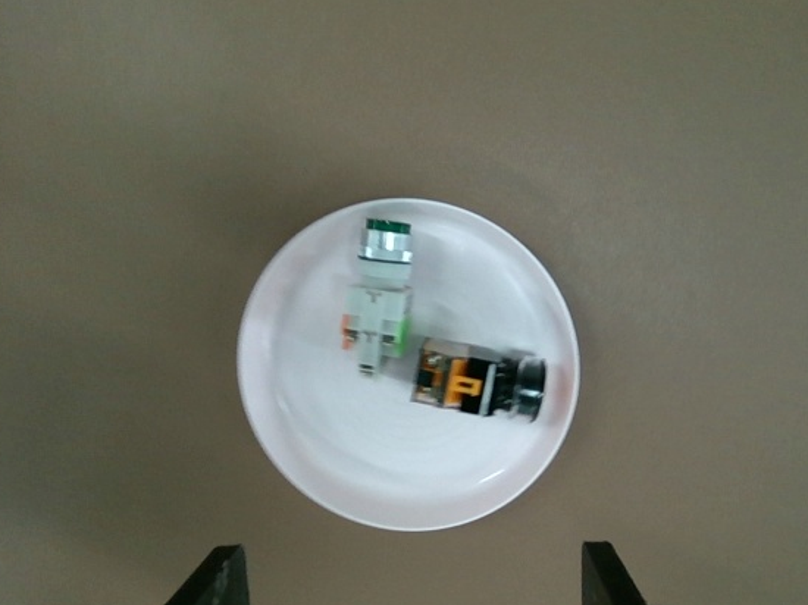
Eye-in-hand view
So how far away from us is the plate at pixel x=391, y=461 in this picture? 33.5 centimetres
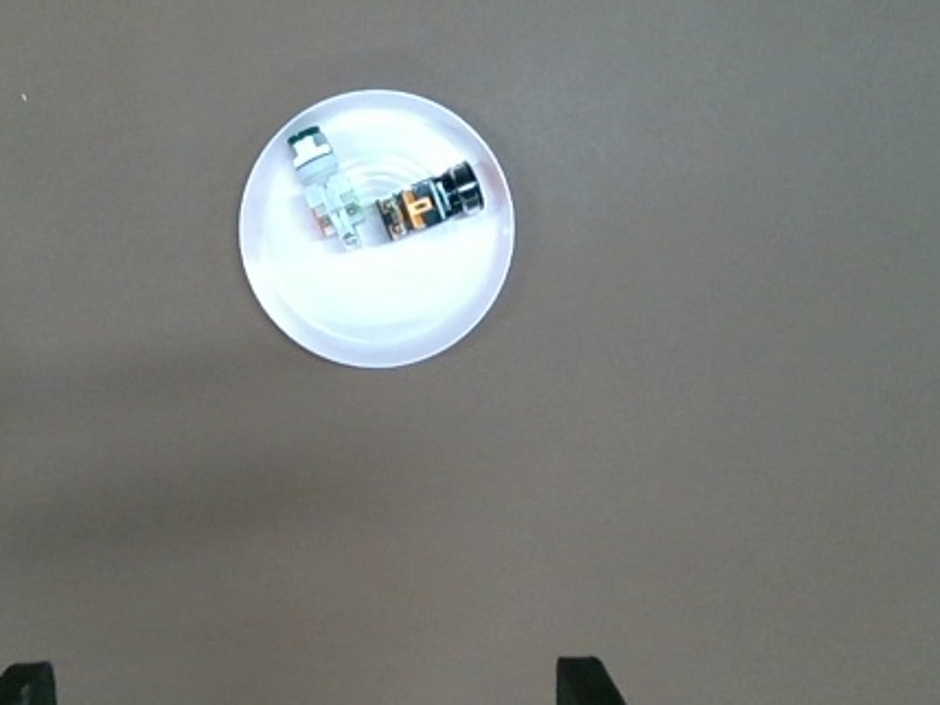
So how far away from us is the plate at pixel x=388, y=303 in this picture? 59.1 centimetres
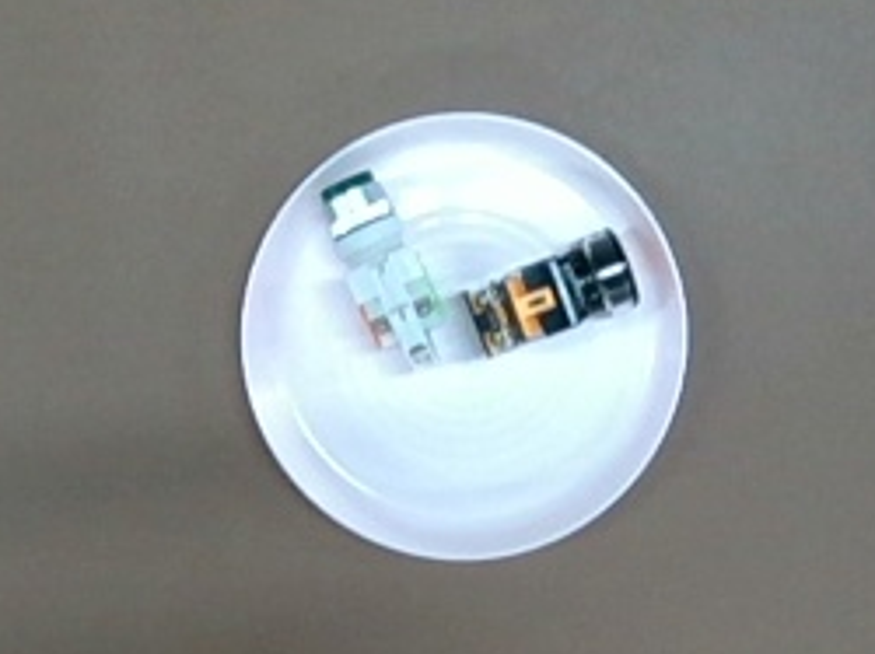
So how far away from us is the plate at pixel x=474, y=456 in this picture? 58.2 centimetres
